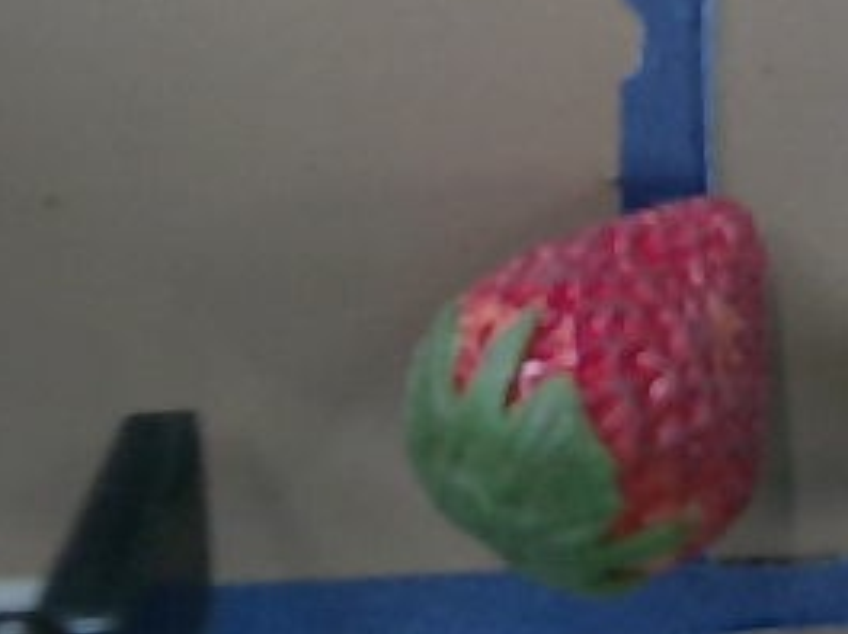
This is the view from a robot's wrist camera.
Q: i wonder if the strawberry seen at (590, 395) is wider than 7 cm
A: no
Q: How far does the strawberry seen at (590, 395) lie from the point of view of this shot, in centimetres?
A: Estimated at 13 cm.
